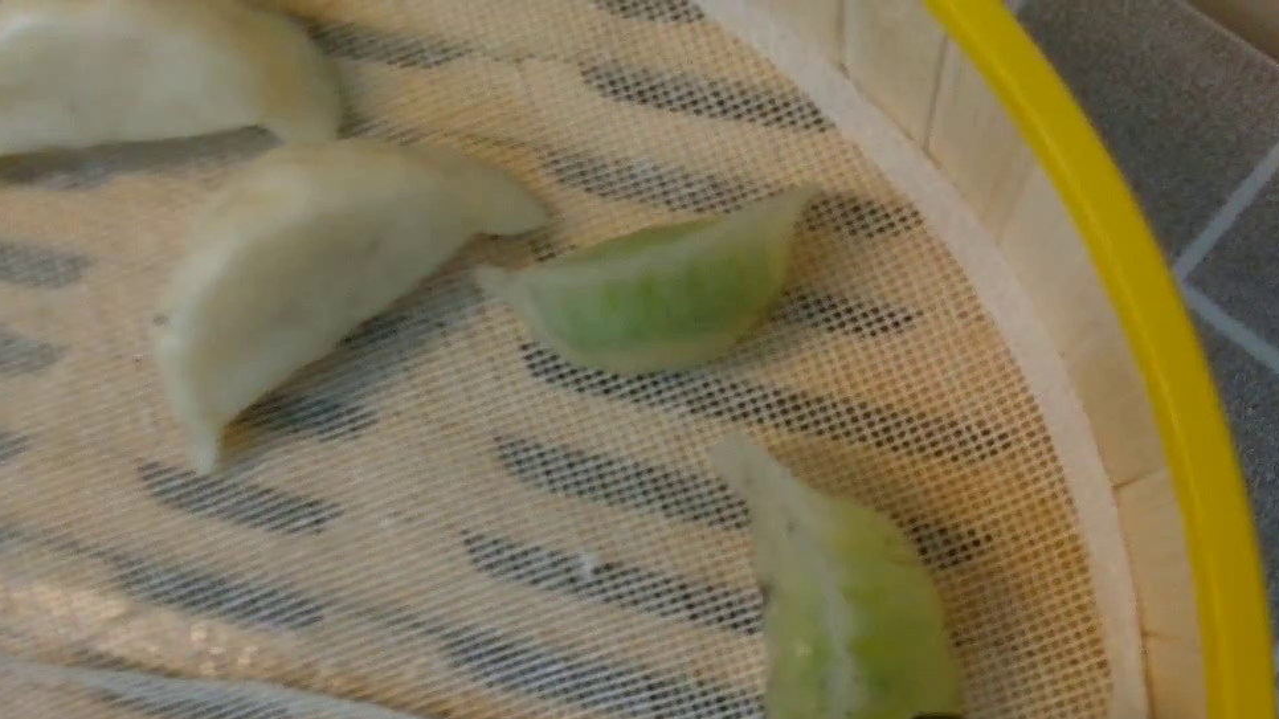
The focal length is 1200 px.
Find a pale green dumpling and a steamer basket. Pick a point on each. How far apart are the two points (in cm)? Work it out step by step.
Pale green dumpling: at (648, 302), depth ≈ 16.0 cm
Steamer basket: at (159, 666), depth ≈ 17.3 cm
Difference in the image plane ≈ 8.6 cm
Depth difference = 17.3 - 16.0 = 1.3 cm
Total distance = sqrt(difference in the image plane^2 + depth difference^2) = sqrt(8.6^2 + 1.3^2) = 8.7 cm
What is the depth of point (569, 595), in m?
0.164
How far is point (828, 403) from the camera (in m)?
0.163
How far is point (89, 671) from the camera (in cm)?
17.5
